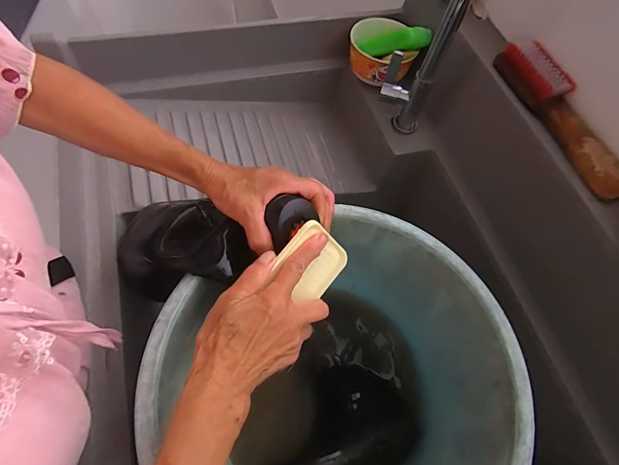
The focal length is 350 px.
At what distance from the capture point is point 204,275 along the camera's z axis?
33.0 centimetres

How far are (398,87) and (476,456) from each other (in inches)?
18.24

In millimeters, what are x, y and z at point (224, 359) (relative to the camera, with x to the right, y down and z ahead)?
(-63, 93, 256)

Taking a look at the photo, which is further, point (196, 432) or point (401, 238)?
point (401, 238)

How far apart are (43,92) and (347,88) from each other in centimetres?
45.9

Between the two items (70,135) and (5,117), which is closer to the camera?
(5,117)

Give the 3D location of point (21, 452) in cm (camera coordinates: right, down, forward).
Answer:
(-16.5, 12.7, 19.9)

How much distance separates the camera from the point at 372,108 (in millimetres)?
593

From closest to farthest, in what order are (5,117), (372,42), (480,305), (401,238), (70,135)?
1. (5,117)
2. (70,135)
3. (480,305)
4. (401,238)
5. (372,42)

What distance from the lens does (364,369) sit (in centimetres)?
47.1

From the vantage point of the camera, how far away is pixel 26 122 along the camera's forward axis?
302 mm

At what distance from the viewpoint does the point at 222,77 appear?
592 mm

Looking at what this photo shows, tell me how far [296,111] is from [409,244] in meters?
0.366

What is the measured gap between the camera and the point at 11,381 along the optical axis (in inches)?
7.63

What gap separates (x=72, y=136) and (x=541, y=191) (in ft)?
1.571

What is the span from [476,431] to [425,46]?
1.701 feet

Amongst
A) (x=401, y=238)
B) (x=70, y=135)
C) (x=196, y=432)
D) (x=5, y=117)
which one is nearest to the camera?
(x=196, y=432)

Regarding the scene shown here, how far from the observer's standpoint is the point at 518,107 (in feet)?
1.393

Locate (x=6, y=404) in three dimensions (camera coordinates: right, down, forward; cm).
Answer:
(-16.7, 9.5, 19.1)

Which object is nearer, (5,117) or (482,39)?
(5,117)

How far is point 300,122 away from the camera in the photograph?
0.636 metres

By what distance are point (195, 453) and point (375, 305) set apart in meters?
0.326

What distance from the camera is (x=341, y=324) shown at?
52.2 centimetres
